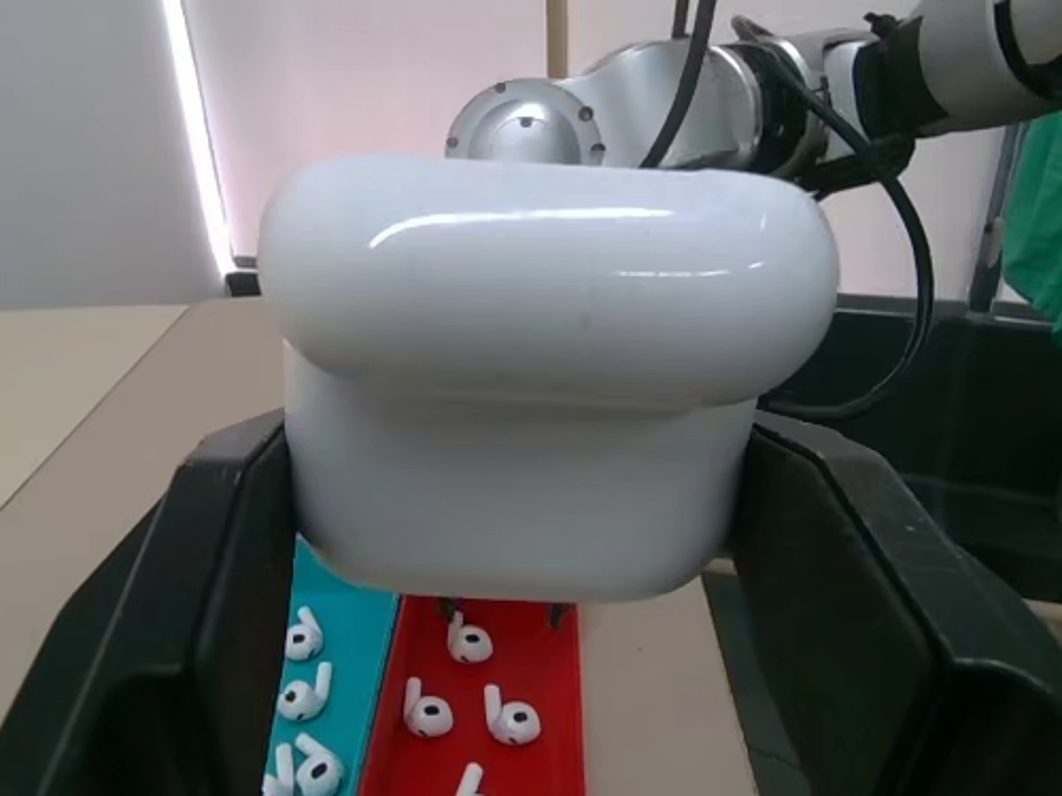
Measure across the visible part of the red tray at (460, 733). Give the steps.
Actual span ≈ 7.3 cm
Edge pixels: (374, 730), (580, 739)
Span in pixels = √((580 - 374)² + (739 - 730)²) = 206 px
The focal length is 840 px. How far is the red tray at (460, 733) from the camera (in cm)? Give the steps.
Distance from the camera = focal length × actual span / span in pixels = 840 × 7.3 / 206 = 29.8 cm
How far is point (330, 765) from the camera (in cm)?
29.2
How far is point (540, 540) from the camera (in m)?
0.09
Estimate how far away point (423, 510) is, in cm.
9.0
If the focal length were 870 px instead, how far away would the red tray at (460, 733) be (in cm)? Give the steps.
Distance from the camera = focal length × actual span / span in pixels = 870 × 7.3 / 206 = 30.8 cm
